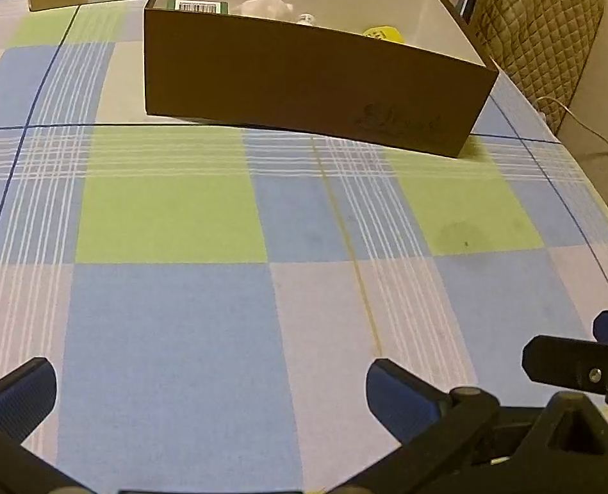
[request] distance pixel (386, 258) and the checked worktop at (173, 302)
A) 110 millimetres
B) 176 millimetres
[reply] B)
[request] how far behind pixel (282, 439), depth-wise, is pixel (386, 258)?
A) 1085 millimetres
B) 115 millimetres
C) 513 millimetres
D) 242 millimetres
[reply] B)
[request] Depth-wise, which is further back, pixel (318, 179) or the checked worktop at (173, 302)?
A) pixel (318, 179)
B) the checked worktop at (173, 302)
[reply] A)
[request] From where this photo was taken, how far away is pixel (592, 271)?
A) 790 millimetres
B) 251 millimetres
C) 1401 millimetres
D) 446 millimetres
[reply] D)
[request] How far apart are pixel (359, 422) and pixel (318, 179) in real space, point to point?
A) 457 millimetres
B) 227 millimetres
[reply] B)
